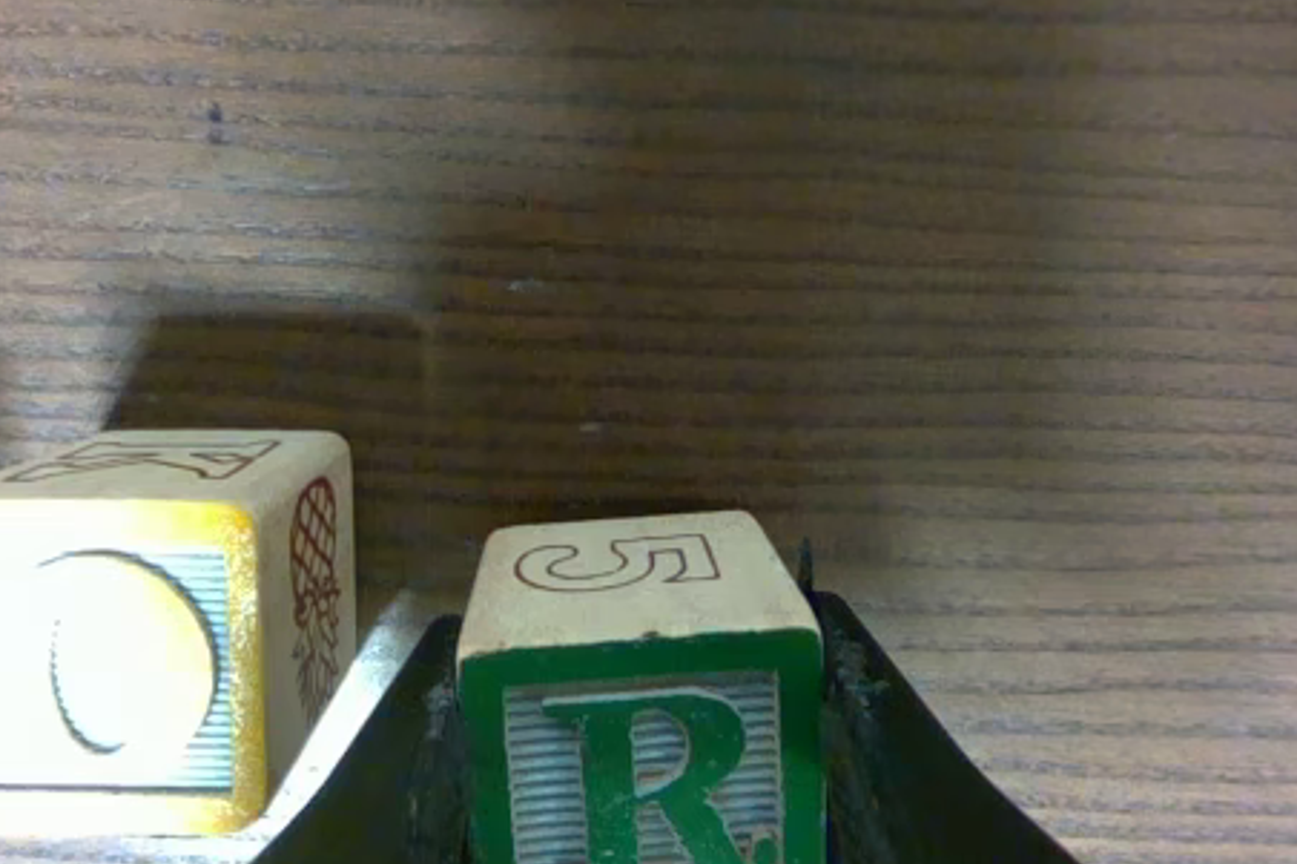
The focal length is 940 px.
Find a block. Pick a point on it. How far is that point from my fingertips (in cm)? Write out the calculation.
Where the fingertips would meet: pixel (614, 700), depth ≈ 9.5 cm
Block: pixel (641, 644), depth ≈ 7.4 cm
Forward = object depth - fingertip depth = 7.4 - 9.5 = -2.1 cm
Right of the fingertips ≈ 0.2 cm
Down from the fingertips ≈ -1.2 cm
Distance = √(forward² + right² + down²) = √((-2.1)² + 0.2² + (-1.2)²) = 2.4 cm
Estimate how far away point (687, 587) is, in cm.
8.4
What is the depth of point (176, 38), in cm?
10.2
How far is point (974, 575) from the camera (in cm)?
11.0
